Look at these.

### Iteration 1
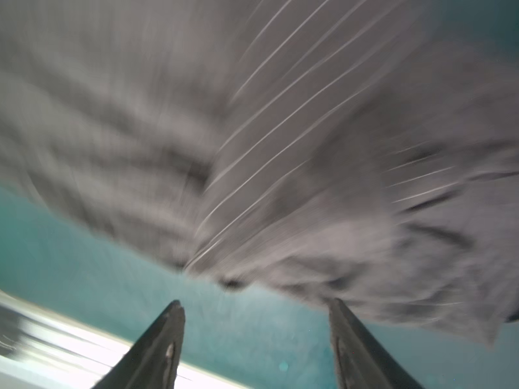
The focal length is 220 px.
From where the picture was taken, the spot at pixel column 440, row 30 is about 15.6 centimeters away.
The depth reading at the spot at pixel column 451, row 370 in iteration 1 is 25.3 centimeters.
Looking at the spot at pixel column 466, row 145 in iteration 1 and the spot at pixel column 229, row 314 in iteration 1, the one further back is the spot at pixel column 229, row 314 in iteration 1.

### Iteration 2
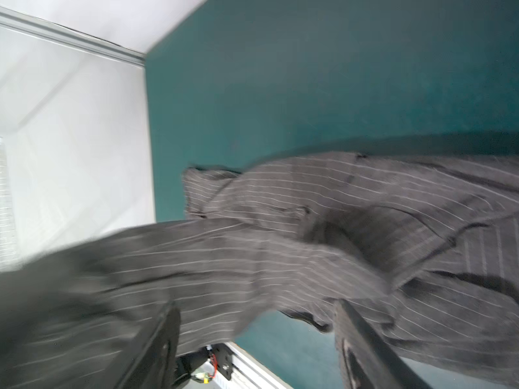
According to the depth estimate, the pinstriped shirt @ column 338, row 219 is 30.9 centimeters from the camera.
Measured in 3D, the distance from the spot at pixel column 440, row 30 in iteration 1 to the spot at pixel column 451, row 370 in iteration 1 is 31.4 centimeters.
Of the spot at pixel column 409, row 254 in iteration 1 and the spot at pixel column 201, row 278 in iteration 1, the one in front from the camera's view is the spot at pixel column 409, row 254 in iteration 1.
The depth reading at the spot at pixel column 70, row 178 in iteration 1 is 21.3 centimeters.
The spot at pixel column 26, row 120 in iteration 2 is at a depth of 50.1 centimeters.
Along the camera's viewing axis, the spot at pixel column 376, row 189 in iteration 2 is 28.3 centimeters out.
